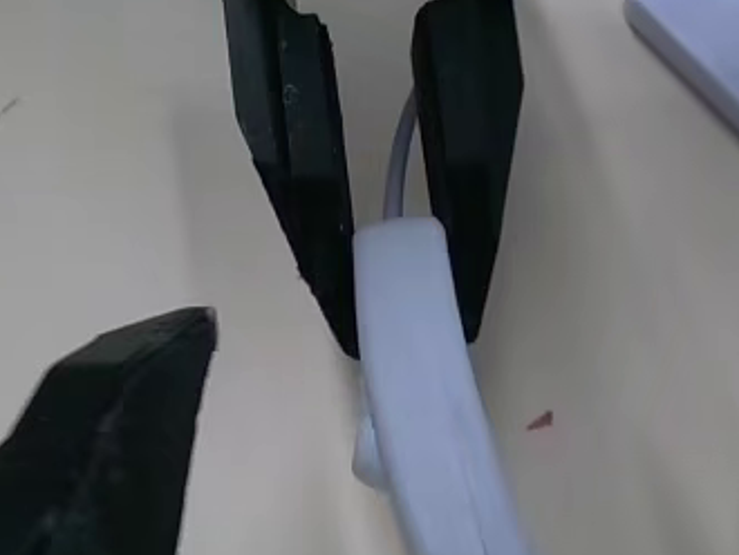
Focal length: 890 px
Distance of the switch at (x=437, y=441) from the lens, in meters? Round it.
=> Roughly 0.10m.
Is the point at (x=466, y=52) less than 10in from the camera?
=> Yes.
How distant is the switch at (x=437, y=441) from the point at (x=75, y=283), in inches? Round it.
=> Roughly 5in.
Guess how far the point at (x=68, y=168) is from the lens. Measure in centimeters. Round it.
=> Roughly 22cm.
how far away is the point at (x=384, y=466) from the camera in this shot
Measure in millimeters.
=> Roughly 104mm.
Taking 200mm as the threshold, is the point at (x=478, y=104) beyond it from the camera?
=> No.
